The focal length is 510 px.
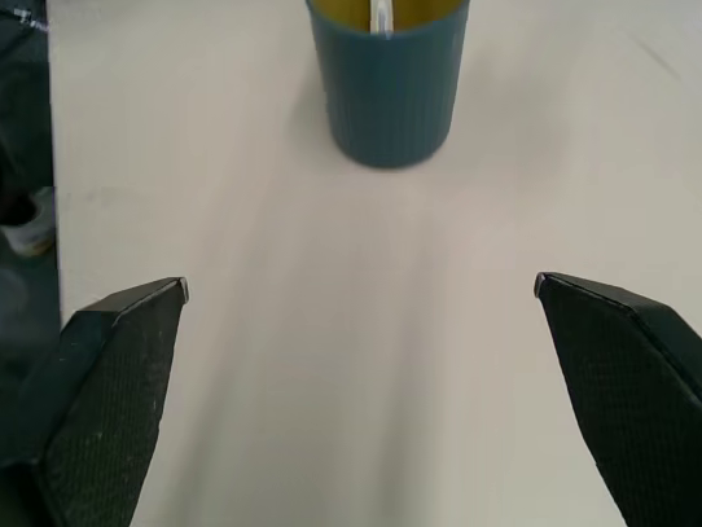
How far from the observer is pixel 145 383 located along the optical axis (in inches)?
3.18

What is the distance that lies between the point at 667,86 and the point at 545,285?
294 millimetres

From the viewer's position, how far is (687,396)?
2.50 inches

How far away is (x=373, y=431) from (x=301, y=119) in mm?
192

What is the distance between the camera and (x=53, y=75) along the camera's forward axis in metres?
0.36

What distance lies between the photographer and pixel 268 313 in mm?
255

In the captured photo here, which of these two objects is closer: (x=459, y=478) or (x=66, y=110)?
(x=459, y=478)

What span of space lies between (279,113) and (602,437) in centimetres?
28.3

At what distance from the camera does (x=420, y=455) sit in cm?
22.2

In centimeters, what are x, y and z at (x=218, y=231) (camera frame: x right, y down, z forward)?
(-7.3, -1.8, 28.1)

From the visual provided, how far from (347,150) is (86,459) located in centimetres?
24.5

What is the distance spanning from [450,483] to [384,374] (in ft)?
0.17

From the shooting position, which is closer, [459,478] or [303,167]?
[459,478]

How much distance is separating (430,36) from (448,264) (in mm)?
110

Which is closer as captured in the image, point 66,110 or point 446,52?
point 446,52

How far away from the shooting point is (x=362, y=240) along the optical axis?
0.27 m

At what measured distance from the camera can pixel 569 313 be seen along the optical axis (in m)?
0.09

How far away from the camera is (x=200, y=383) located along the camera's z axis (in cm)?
23.8

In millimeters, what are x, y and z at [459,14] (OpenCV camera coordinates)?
(49, -112, 227)

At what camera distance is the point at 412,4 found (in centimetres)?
26.6

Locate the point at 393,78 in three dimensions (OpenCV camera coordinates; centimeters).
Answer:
(2.0, -8.6, 23.5)
